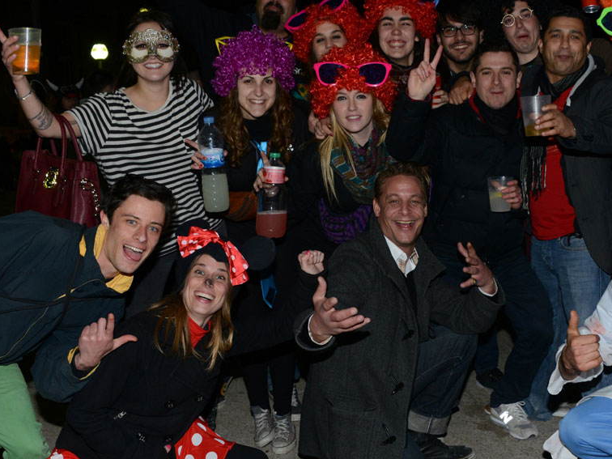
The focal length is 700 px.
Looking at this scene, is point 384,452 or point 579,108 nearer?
point 384,452

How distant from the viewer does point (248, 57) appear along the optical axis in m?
4.51

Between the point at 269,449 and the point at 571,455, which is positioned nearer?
the point at 571,455

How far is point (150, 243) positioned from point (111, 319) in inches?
18.6

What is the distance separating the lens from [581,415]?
11.3 feet

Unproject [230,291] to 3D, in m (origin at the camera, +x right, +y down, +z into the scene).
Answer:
(-0.38, 0.31, 3.54)

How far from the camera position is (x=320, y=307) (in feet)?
10.9

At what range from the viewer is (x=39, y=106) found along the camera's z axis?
398cm

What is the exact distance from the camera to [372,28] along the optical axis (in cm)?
518

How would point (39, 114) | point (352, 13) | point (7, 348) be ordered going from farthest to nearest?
point (352, 13)
point (39, 114)
point (7, 348)

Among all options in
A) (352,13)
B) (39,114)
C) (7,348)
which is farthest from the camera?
(352,13)

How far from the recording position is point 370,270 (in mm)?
3751

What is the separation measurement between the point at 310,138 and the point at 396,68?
0.81 metres

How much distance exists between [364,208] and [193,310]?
1433 mm

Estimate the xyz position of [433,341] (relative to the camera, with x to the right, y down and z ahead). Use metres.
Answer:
(0.74, 0.65, 4.03)

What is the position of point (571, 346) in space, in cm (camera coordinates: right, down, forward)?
(128, 57, 332)

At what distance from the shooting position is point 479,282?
377 centimetres

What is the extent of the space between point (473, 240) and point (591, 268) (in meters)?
0.73

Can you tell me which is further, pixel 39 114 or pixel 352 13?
pixel 352 13

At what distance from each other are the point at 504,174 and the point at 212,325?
2.06 metres

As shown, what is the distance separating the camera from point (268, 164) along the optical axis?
4.41 meters

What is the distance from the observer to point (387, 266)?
375cm

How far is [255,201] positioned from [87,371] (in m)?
1.58
